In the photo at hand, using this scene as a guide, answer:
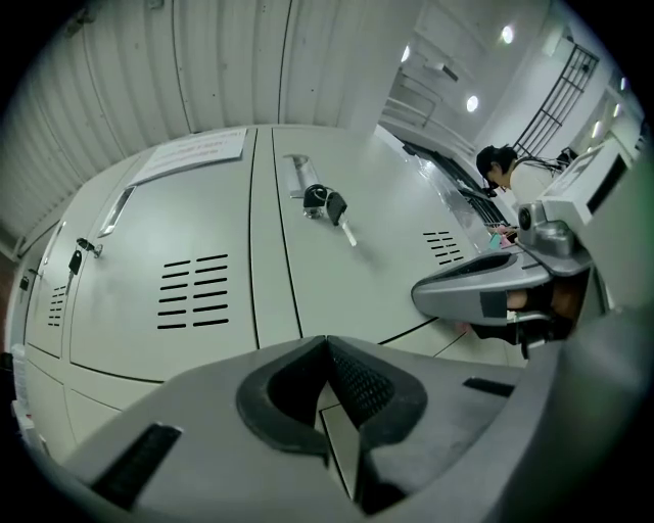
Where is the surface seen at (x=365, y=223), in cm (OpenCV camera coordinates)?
(4.4, -4.3, 16.8)

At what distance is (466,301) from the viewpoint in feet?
0.28

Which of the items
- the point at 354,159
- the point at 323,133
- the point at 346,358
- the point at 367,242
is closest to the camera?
the point at 346,358

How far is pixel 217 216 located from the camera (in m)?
0.14

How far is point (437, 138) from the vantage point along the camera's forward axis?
3306 mm

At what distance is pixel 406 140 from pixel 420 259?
4876 mm

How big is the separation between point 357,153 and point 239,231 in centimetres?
25.8

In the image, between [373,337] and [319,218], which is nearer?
[373,337]

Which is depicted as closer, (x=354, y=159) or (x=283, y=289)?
(x=283, y=289)

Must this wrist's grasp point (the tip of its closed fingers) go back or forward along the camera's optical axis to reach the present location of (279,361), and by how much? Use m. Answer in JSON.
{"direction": "back", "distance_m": 0.044}

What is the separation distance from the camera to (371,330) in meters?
0.11

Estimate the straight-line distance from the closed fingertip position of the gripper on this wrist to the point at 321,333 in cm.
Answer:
1.2

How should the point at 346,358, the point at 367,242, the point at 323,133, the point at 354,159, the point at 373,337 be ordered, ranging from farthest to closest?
the point at 323,133 > the point at 354,159 > the point at 367,242 > the point at 373,337 > the point at 346,358

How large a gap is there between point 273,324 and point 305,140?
311mm

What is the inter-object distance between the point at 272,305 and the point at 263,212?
9.4cm

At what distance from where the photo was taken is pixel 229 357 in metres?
0.09

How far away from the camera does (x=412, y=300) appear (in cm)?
13.3

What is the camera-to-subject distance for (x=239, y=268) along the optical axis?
0.12m

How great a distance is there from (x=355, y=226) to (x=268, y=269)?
9.8cm

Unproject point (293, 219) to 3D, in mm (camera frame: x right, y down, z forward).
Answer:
(-33, -43, 151)

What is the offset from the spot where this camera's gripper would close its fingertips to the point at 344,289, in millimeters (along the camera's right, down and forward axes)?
(7, -30, 16)

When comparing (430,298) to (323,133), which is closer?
(430,298)

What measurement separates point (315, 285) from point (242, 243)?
0.07 meters

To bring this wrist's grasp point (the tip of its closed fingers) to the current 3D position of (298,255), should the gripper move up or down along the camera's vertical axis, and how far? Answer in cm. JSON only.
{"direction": "up", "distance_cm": 5.8}

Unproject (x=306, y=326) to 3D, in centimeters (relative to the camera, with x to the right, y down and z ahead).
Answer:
(-1.5, 4.7, 10.7)

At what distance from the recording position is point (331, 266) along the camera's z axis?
13.4cm

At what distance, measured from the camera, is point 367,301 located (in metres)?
0.12
